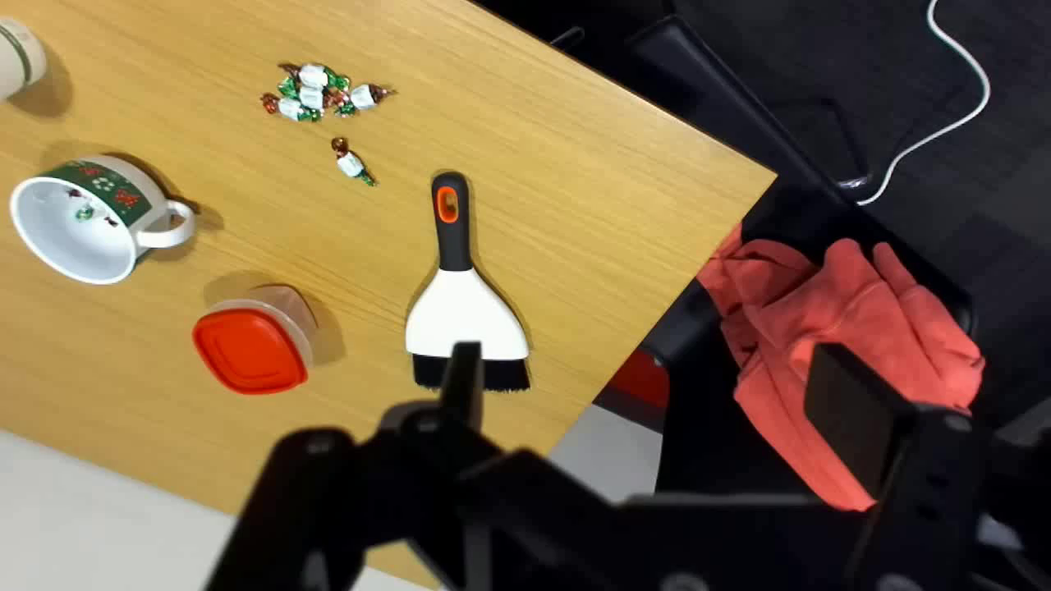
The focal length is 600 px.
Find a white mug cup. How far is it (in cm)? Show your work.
Location: (116, 190)
Edges: (34, 254), (155, 180)
Apparent size = sqrt((155 - 34)^2 + (254 - 180)^2) = 142 px
Physical size: about 14.9 cm
Depth = focal length * physical size / apparent size = 600 * 14.9 / 142 = 63.0 cm
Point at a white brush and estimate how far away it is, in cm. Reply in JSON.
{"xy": [465, 315], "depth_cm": 70.0}
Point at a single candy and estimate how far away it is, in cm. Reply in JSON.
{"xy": [350, 164], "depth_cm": 60.5}
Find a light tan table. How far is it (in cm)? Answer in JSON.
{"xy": [592, 213], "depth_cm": 61.8}
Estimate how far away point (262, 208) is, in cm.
65.5
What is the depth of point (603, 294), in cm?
67.6
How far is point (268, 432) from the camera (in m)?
0.880
